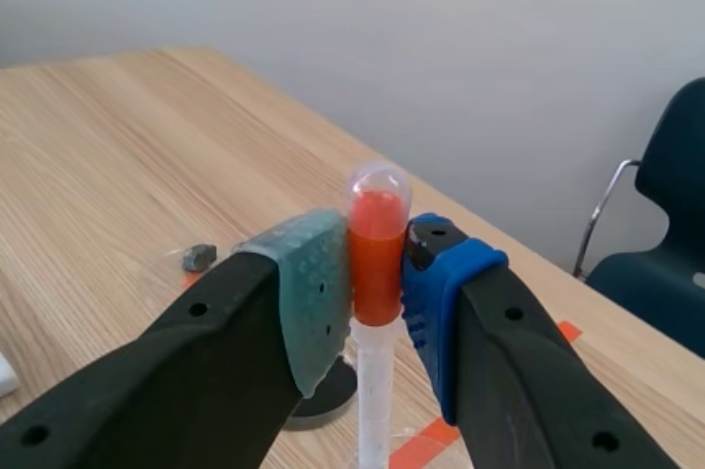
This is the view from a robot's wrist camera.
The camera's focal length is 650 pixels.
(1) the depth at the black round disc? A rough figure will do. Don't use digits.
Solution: forty-four centimetres
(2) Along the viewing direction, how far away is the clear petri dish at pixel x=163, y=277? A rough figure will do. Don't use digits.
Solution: fifty-one centimetres
